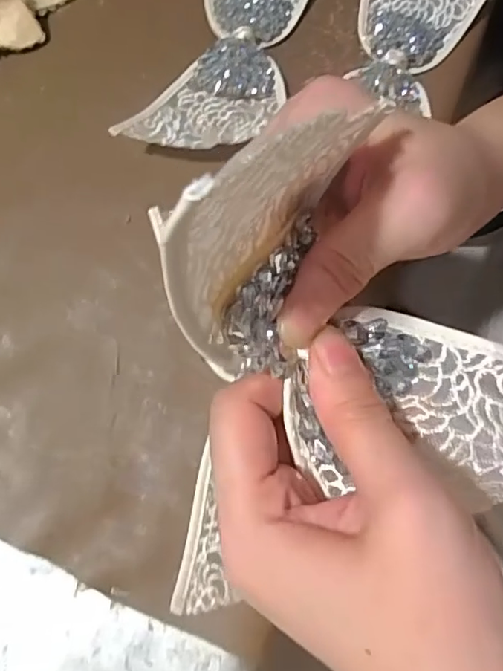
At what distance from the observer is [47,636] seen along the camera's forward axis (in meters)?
0.310

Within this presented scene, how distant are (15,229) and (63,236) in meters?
0.032

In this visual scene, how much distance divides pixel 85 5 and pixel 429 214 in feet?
1.144

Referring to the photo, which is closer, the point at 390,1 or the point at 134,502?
the point at 134,502

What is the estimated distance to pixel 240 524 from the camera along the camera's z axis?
16.9cm

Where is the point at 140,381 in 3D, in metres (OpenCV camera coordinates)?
(-0.066, 0.025, 0.334)

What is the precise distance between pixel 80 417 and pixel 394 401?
200 millimetres

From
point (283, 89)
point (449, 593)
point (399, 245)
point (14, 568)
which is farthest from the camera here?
point (283, 89)

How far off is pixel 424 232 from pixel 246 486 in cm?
9.6

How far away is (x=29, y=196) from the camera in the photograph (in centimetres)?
35.4

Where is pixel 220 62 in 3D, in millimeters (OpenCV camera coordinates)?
(-21, -187, 357)

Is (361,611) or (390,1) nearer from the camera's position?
(361,611)

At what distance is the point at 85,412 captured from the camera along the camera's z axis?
33.0 centimetres

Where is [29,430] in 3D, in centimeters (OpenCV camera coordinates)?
(-12.7, 5.2, 32.6)

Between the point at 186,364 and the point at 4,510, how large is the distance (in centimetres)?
12.5

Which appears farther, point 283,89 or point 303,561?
point 283,89

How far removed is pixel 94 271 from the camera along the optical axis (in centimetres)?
34.6

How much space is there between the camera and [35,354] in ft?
1.103

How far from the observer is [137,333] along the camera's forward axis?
1.116ft

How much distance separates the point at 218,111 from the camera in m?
0.359

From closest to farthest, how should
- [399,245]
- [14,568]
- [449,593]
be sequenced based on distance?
[449,593]
[399,245]
[14,568]

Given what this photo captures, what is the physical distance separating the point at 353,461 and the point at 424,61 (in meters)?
0.315

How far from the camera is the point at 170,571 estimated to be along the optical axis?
312 mm
